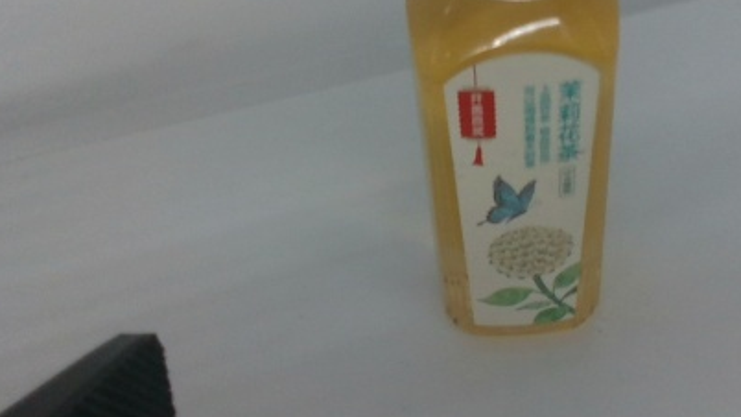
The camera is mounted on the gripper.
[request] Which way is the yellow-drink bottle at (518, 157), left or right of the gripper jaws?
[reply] Right, no doubt.
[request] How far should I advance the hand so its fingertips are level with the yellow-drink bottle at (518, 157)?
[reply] The yellow-drink bottle at (518, 157): 0.134 meters.
